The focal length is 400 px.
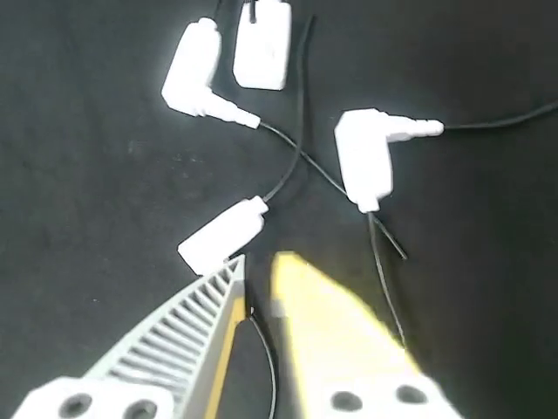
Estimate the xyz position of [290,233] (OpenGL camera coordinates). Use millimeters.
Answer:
(13, -19, -252)

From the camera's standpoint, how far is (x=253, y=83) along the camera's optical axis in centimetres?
24.9

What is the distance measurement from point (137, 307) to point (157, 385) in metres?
0.194

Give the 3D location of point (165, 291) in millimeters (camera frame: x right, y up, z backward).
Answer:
(-68, -57, -258)

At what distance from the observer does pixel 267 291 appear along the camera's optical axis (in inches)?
9.90

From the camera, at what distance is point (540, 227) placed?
23.9 centimetres

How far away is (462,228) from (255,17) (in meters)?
0.178

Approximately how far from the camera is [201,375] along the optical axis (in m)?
0.084

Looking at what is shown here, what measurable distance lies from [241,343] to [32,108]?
21.1 cm

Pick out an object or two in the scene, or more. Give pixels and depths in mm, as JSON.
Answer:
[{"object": "straight plug", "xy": [221, 235], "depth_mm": 226}, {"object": "tabletop", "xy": [87, 174], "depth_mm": 265}]

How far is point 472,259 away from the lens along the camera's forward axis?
0.794 ft

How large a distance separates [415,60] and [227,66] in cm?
11.8

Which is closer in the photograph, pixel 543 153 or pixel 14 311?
pixel 543 153

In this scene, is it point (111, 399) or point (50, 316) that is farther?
point (50, 316)

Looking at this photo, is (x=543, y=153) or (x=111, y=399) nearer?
(x=111, y=399)

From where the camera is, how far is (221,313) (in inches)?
3.96

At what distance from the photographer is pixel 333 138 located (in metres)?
0.251

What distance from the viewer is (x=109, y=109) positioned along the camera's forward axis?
265 millimetres
